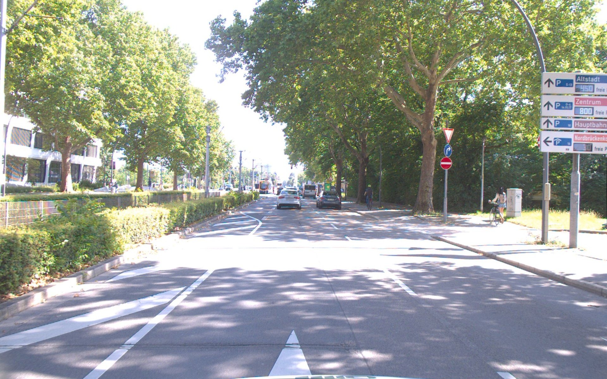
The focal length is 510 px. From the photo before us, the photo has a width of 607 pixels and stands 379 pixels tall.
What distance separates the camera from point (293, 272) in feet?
30.8

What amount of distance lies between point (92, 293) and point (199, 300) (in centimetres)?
182

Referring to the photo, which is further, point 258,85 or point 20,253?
point 258,85

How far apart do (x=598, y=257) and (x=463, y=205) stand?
24.0 m

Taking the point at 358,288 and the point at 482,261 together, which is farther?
the point at 482,261

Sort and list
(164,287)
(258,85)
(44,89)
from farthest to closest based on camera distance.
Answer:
(44,89) > (258,85) > (164,287)

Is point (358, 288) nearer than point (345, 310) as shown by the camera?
No

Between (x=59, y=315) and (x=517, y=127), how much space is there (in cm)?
2812

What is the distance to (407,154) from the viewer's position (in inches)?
1864

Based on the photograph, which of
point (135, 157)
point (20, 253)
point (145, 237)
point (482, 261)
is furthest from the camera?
point (135, 157)

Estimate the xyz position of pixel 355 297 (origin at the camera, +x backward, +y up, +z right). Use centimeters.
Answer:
(-729, -152, 67)

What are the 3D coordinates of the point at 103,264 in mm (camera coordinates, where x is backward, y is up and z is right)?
(-9596, -1395, -3846)

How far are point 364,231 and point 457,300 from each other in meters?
12.0

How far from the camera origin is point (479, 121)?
32296 millimetres

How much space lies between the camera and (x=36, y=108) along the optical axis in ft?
146

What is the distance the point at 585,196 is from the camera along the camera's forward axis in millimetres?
32581

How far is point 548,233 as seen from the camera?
19221 mm

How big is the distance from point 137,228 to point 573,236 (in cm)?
1480

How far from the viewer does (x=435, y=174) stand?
1447 inches

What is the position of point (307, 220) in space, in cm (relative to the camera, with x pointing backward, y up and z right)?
(-2525, -161, -6)

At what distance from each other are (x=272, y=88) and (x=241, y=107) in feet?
7.39

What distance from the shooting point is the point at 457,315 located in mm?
6443

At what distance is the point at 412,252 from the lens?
43.3 feet
